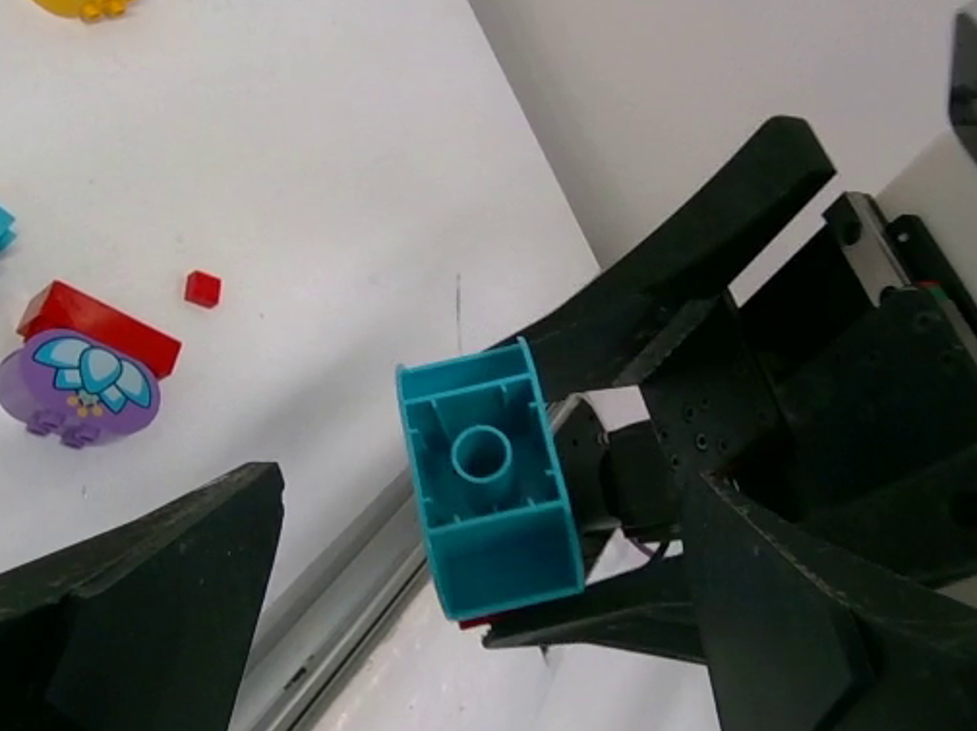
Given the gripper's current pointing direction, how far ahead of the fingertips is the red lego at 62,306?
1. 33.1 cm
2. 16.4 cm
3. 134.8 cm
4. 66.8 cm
2
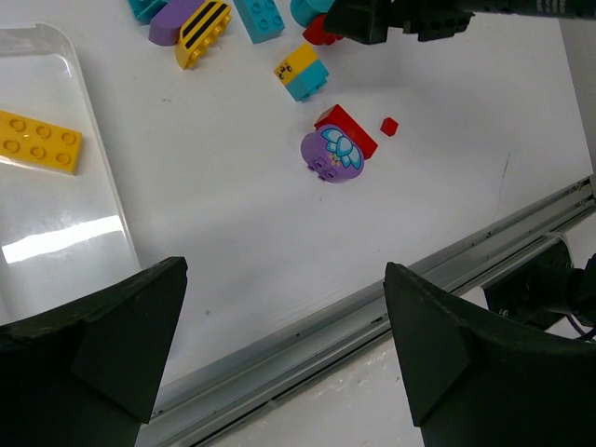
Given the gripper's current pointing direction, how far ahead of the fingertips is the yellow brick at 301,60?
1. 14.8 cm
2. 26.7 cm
2
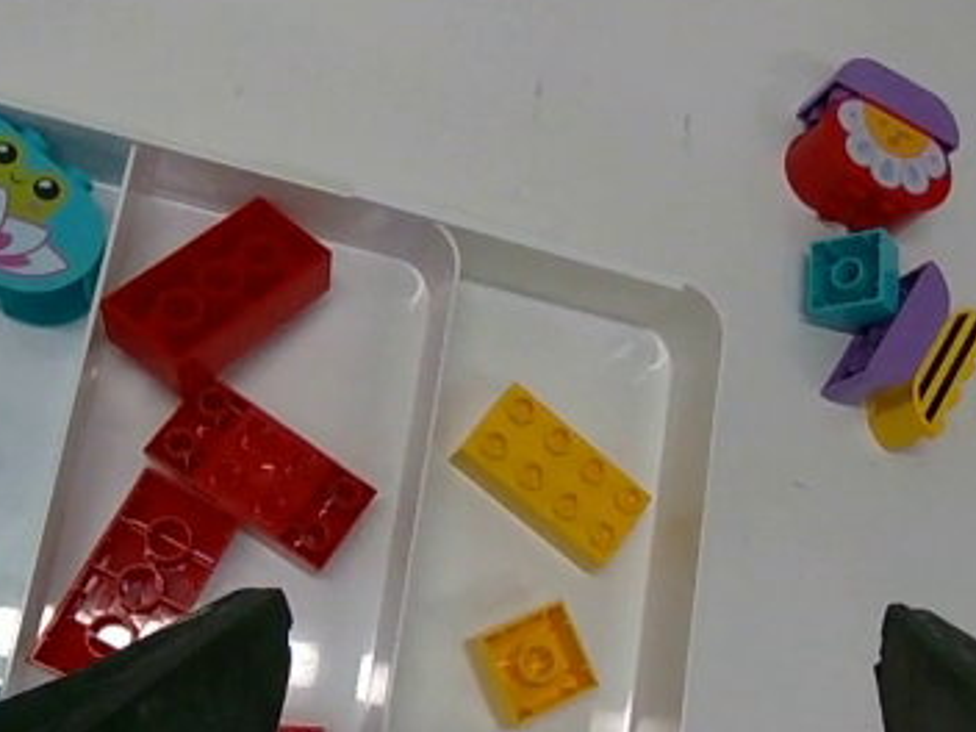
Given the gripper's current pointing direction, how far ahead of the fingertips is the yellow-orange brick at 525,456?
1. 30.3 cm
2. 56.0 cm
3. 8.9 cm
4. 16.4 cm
4
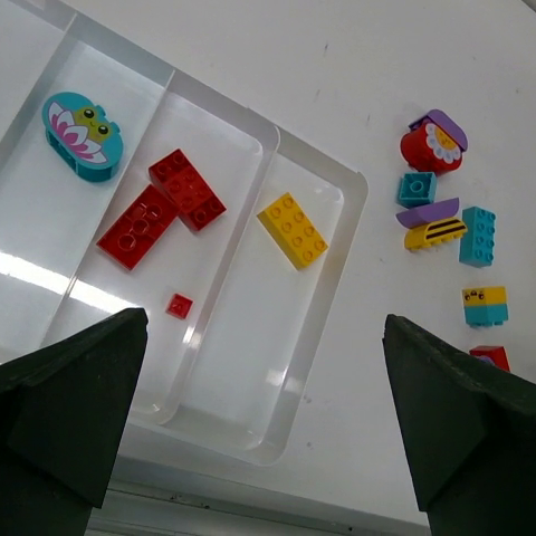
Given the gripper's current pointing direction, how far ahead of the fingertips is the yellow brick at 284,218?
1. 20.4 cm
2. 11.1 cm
1
